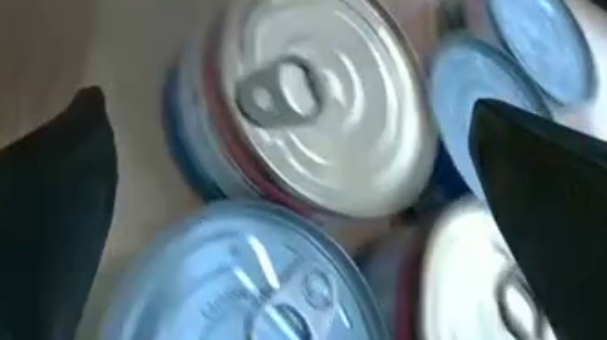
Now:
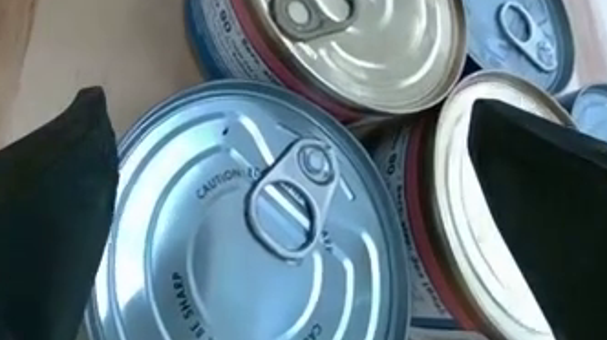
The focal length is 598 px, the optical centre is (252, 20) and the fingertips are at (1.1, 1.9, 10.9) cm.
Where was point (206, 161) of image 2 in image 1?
[213, 281]
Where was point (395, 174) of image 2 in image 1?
[387, 302]
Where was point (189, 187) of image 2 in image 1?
[196, 306]
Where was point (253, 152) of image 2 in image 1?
[258, 274]
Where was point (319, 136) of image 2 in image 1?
[319, 258]
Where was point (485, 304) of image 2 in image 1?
out of view
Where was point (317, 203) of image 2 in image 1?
[314, 329]
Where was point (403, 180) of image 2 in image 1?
[394, 308]
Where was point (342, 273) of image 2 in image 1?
out of view
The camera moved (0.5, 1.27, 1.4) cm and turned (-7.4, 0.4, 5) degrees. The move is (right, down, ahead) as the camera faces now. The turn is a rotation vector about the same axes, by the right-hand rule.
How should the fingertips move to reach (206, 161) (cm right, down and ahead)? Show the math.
Same point in image 1: (213, 281)
Lens distortion: small
With the camera's turn undone = (213, 281) rotated by (7.4, -0.4, -5) degrees = (229, 196)
Disparity in y = 196 - 161 = 35 px
Pixels from centre = 196 - 20 = 176 px
Depth = (focal length * move down - pixels from centre * move ahead) / disparity = (598 * 1.27 - 176 * 1.4) / 35 = (759.46 - 246.4) / 35 = 513.06 / 35 = 14.7 cm
Right of the camera = (x - centre x) * depth / focal length = (206 - 252) * 14.7 / 598 = -1.1 cm
Down from the camera = (y - centre y) * depth / focal length = (161 - 20) * 14.7 / 598 = 3.5 cm
From the fingertips = (right, down, depth) - fingertips = (-1.1, 3.5, 14.7) - (1.1, 1.9, 10.9) = (-2.2, 1.6, 3.8) cm
Would closing now pinch that exact spot? no
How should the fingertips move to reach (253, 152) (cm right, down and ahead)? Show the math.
Same point in image 1: (258, 274)
Lens distortion: small
With the camera's turn undone = (258, 274) rotated by (7.4, -0.4, -5) degrees = (272, 186)
Disparity in y = 186 - 152 = 34 px
Pixels from centre = 186 - 20 = 166 px
Depth = (focal length * move down - pixels from centre * move ahead) / disparity = (598 * 1.27 - 166 * 1.4) / 34 = (759.46 - 232.4) / 34 = 527.06 / 34 = 15.5 cm
Right of the camera = (x - centre x) * depth / focal length = (253 - 252) * 15.5 / 598 = 0.0 cm
Down from the camera = (y - centre y) * depth / focal length = (152 - 20) * 15.5 / 598 = 3.4 cm
From the fingertips = (right, down, depth) - fingertips = (0.0, 3.4, 15.5) - (1.1, 1.9, 10.9) = (-1.1, 1.5, 4.6) cm
Would closing now pinch that exact spot? no
